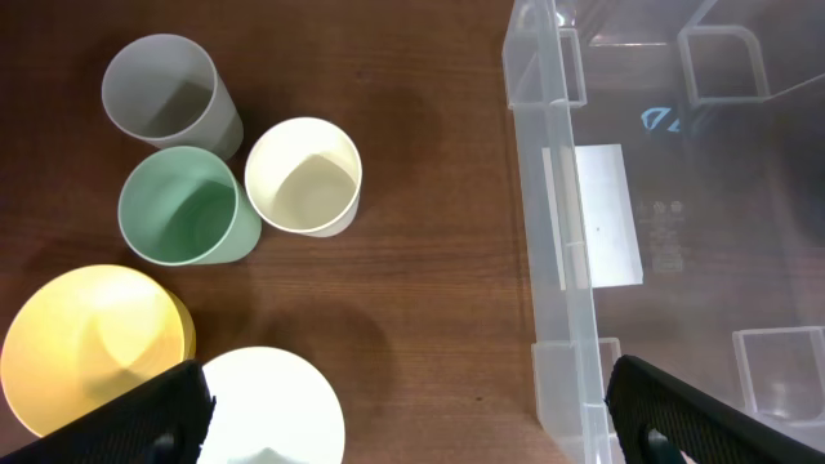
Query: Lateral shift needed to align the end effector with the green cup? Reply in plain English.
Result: Should be 0.180 m left.
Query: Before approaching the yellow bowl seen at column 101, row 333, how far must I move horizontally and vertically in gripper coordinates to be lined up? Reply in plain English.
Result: Go 0.246 m left and 0.141 m down.
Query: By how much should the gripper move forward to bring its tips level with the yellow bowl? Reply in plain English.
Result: Close to 0.186 m.
